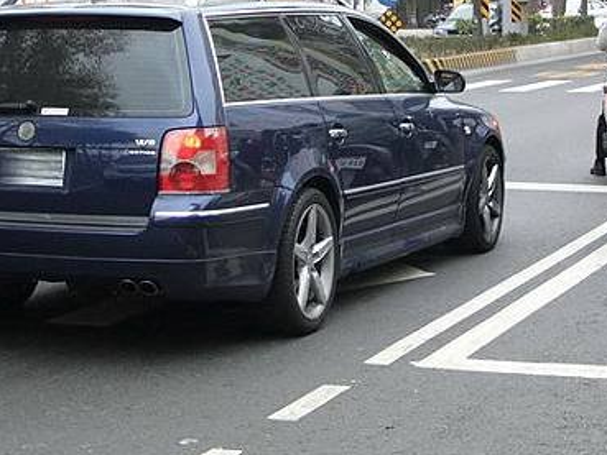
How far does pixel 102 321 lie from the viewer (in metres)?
7.64

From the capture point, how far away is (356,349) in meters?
7.01

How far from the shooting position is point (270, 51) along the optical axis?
7370 mm

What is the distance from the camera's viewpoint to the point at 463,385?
6367 mm

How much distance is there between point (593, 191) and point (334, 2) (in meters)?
4.66

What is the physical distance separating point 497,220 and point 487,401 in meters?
3.76

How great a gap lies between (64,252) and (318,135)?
146 cm

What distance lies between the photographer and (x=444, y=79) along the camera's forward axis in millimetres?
9106

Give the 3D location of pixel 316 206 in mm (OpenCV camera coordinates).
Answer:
(64, -105, 7271)

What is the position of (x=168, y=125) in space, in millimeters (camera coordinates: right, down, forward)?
(-601, -454, 6563)

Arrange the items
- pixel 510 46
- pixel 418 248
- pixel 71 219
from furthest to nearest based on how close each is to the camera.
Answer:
pixel 510 46 → pixel 418 248 → pixel 71 219

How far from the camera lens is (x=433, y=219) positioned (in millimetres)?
8698

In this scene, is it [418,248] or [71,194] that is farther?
[418,248]

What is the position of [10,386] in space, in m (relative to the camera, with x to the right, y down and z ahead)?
(-1.26, 0.69, 6.35)

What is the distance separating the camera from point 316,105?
7408 millimetres

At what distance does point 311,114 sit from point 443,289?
1623mm

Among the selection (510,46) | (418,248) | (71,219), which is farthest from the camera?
(510,46)

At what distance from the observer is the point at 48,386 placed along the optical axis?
6340 millimetres

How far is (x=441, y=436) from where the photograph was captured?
18.4ft

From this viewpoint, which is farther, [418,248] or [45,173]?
[418,248]

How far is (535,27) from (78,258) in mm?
33772

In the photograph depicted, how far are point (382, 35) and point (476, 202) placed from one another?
134 centimetres

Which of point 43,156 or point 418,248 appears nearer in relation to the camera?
point 43,156
